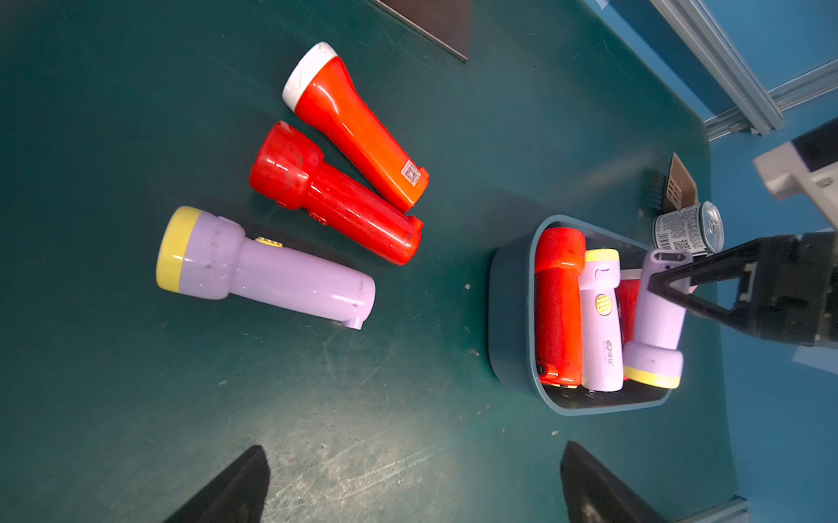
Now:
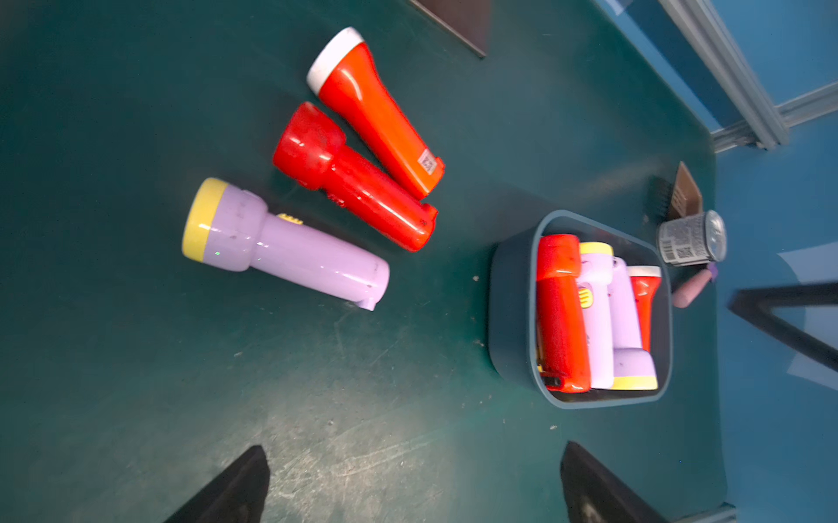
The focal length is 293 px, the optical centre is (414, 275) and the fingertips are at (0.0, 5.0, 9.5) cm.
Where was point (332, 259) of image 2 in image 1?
[315, 280]
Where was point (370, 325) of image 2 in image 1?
[360, 342]
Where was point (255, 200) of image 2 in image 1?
[230, 226]
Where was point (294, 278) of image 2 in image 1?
[276, 302]
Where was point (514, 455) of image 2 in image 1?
[515, 464]
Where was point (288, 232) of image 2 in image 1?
[267, 256]
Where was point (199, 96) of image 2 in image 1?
[172, 121]
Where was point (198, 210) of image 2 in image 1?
[170, 241]
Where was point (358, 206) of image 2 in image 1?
[341, 223]
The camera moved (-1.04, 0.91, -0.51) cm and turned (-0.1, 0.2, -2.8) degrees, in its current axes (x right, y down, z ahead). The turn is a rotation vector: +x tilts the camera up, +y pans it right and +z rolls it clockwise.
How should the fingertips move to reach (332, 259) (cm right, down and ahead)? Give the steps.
In image 1: (315, 280)
Lens distortion: small
With the camera's turn undone = (315, 280) rotated by (0.1, -0.2, 2.8) degrees = (314, 275)
Shift in x = 314 − 332 = -18 px
Pixels from centre = 314 − 414 = -100 px
Depth = (focal length × move right − pixels from centre × move ahead) / shift = (293 × (-1.04) − (-100) × (-0.51)) / (-18) = (-304.72 − 51) / (-18) = -355.72 / (-18) = 19.8 cm
Right of the camera = (x − centre x) × depth / focal length = (332 − 414) × 19.8 / 293 = -5.5 cm
Down from the camera = (y − centre y) × depth / focal length = (259 − 275) × 19.8 / 293 = -1.1 cm
Offset = (right, down, depth) − fingertips = (-5.5, -1.1, 19.8) − (0.0, 5.0, 9.5) = (-5.5, -6.1, 10.3) cm
Would closing now pinch that exact spot? no
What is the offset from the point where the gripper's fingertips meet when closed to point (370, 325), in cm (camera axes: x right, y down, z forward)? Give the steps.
In image 1: (360, 342)
Lens distortion: small
With the camera's turn undone = (360, 342) rotated by (0.1, -0.2, 2.8) degrees = (356, 339)
Shift in x = 356 − 370 = -14 px
Pixels from centre = 356 − 414 = -58 px
Depth = (focal length × move right − pixels from centre × move ahead) / shift = (293 × (-1.04) − (-58) × (-0.51)) / (-14) = (-304.72 − 29.58) / (-14) = -334.3 / (-14) = 23.9 cm
Right of the camera ≈ -3.5 cm
Down from the camera ≈ 3.8 cm
Offset = (right, down, depth) − fingertips = (-3.5, 3.8, 23.9) − (0.0, 5.0, 9.5) = (-3.5, -1.2, 14.4) cm
Would closing now pinch that exact spot? no
